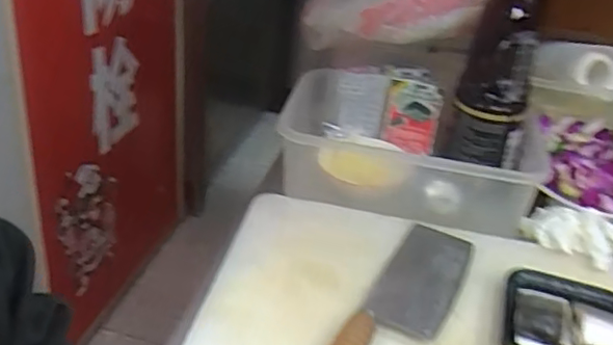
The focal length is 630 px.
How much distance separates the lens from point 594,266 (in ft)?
2.539

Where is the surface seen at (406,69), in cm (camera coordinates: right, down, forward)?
(14.9, -15.4, 93.9)

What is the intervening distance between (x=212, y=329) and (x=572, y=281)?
0.406 metres

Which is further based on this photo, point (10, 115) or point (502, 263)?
point (10, 115)

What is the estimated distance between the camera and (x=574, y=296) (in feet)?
2.308

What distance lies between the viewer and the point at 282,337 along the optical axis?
0.642 meters

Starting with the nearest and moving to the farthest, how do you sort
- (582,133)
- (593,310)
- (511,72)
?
(593,310) < (511,72) < (582,133)

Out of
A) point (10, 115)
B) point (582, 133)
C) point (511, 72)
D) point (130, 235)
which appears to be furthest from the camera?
point (130, 235)

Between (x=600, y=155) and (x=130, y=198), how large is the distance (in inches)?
58.87

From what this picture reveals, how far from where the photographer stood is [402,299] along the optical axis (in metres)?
0.701

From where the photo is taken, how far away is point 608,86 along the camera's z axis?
3.042 feet

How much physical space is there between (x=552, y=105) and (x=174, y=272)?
1.399 m

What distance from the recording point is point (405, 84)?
925 millimetres

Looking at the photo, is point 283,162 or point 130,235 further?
point 130,235

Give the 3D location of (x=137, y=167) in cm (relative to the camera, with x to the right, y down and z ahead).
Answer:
(-54.2, -1.5, 202.4)

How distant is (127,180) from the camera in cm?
201.8

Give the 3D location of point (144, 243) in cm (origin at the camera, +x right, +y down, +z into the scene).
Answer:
(-51.4, 22.5, 201.7)

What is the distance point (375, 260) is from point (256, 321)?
181 millimetres

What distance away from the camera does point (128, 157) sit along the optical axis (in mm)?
2001

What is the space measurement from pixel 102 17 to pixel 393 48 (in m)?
0.808

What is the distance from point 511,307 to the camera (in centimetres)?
68.6

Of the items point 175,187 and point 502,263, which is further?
point 175,187

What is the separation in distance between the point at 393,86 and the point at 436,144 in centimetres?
10.7
